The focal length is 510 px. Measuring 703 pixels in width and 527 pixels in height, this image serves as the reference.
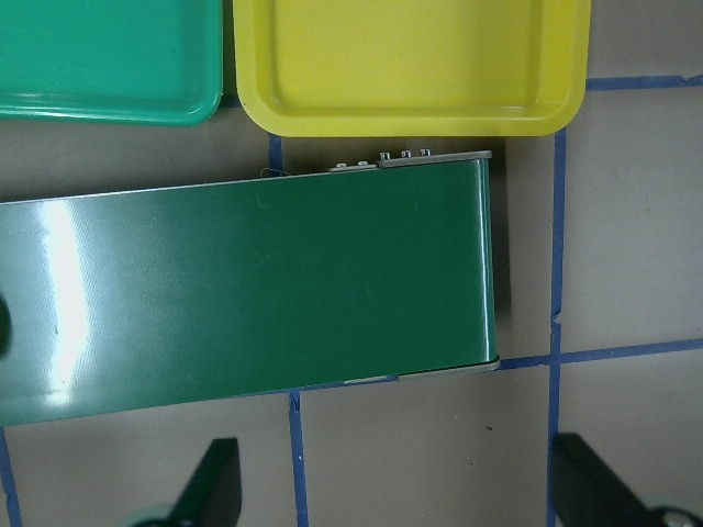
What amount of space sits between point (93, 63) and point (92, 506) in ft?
1.208

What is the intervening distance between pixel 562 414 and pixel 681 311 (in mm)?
146

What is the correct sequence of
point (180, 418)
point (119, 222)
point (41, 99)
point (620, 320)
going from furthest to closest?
1. point (620, 320)
2. point (180, 418)
3. point (41, 99)
4. point (119, 222)

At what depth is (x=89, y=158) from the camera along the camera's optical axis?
38.9 centimetres

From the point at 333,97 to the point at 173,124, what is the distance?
0.402ft

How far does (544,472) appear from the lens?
0.486 meters

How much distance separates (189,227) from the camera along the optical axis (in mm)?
340

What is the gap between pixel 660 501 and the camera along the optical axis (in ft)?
1.673

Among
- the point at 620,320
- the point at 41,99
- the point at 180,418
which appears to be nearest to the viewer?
the point at 41,99

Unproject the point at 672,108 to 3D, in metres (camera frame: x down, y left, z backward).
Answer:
(-0.131, -0.271, -0.435)

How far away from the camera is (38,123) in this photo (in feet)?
1.246

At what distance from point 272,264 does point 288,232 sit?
25 millimetres

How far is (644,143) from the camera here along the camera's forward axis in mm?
438

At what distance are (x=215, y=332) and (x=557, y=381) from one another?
31.2 cm

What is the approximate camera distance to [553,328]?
0.459m

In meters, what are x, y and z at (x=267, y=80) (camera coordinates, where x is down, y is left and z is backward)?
(-0.135, 0.068, -0.380)

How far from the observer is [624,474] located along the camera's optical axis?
1.634 ft

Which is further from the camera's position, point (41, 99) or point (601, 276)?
point (601, 276)

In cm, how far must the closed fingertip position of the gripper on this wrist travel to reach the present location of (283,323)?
20.8

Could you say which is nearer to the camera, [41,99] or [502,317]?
[41,99]

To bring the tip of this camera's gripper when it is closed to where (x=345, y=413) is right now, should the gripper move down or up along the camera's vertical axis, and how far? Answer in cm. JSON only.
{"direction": "down", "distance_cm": 7.6}

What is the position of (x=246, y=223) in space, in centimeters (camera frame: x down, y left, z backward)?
(-2.5, 7.5, -34.3)

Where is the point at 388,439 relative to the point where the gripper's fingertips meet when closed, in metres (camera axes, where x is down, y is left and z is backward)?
(0.102, -0.017, -0.300)

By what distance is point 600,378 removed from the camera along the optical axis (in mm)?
474

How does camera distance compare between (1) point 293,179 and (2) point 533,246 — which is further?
(2) point 533,246

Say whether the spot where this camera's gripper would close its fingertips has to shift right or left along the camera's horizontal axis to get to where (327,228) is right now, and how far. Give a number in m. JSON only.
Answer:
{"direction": "left", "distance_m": 0.031}

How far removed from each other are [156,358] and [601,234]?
379 mm
